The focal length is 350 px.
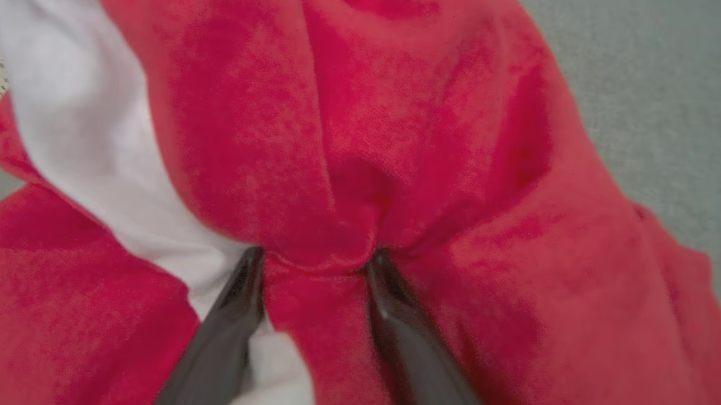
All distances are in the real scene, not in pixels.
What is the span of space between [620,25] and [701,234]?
4.07 inches

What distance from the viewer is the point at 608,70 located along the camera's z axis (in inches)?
6.28

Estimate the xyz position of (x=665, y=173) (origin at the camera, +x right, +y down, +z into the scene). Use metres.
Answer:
(0.113, -0.011, 0.139)

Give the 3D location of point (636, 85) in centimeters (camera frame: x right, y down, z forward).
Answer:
(11.5, -4.8, 15.8)

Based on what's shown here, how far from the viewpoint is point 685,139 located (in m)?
0.148

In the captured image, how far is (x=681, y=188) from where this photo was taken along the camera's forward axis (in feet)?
0.449

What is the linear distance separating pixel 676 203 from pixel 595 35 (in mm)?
83

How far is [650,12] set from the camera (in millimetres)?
184

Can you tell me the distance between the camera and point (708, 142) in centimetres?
14.9

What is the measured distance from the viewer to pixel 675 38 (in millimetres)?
176

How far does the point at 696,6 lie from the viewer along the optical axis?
19.2 cm

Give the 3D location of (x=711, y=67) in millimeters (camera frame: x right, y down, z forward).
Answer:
(158, -61, 170)

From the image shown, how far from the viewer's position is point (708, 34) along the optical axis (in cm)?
18.2

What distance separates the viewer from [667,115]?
0.499ft
